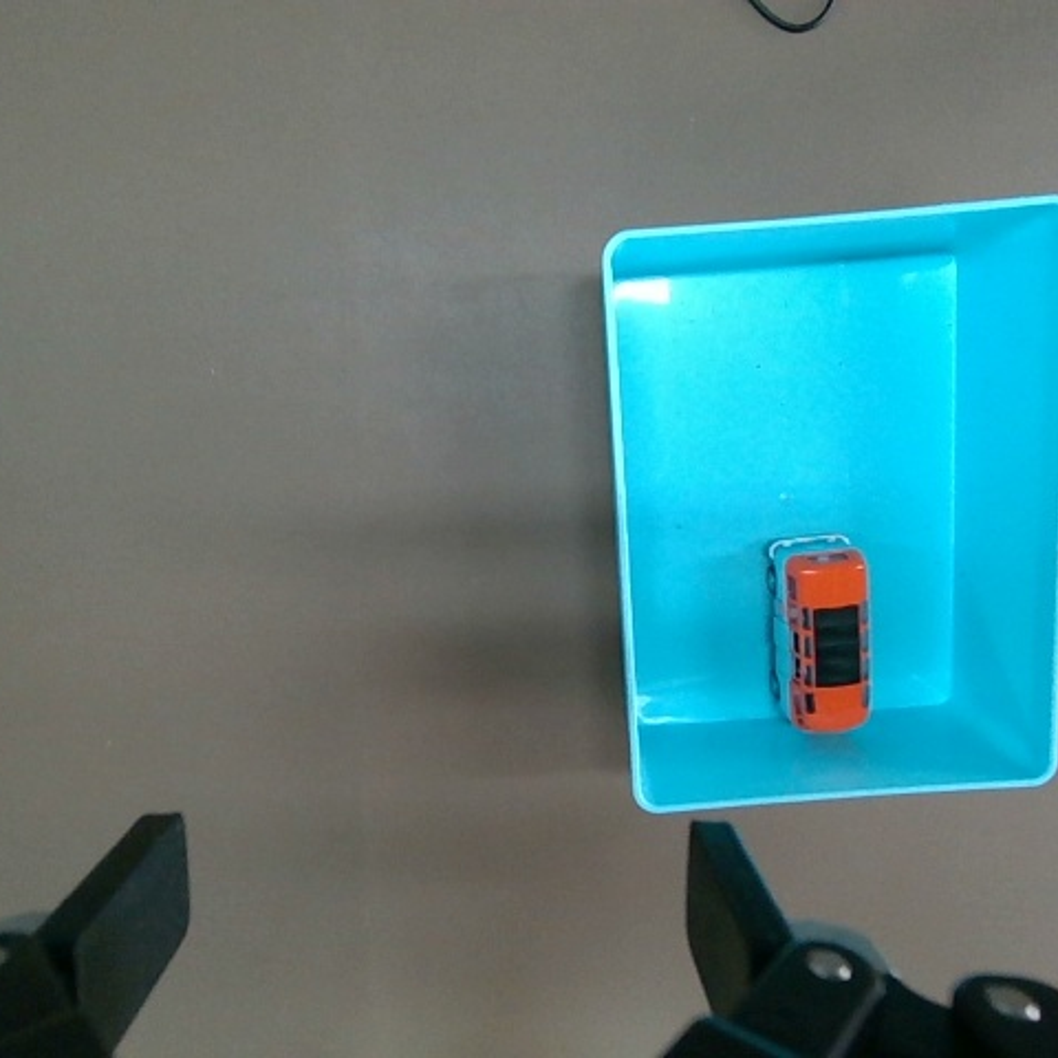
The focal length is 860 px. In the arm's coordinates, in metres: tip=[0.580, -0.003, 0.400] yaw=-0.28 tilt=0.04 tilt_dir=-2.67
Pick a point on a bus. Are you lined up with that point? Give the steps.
Bus: pixel (825, 640)
Where the gripper would land: (495, 537)
Error right in the image ≈ 0.200 m
Error up in the image ≈ -0.057 m
Image right, in the arm's axes = (cos(yaw), sin(yaw)) = (cos(-0.28), sin(-0.28)) = (0.961, -0.276)
Image up, in the arm's axes = (-sin(yaw), cos(yaw)) = (0.276, 0.961)
Move = error right * image right + error up * image up = 0.200 * (0.961, -0.276) + (-0.057) * (0.276, 0.961) = (0.176, -0.110) m
New position = tip + move = (0.580, -0.003) + (0.176, -0.110) = (0.756, -0.113) m
Length of the move = sqrt(0.176^2 + (-0.110)^2) = 0.208 m
Lined up (within 0.02 m)? 0.208 >= 0.02, so no
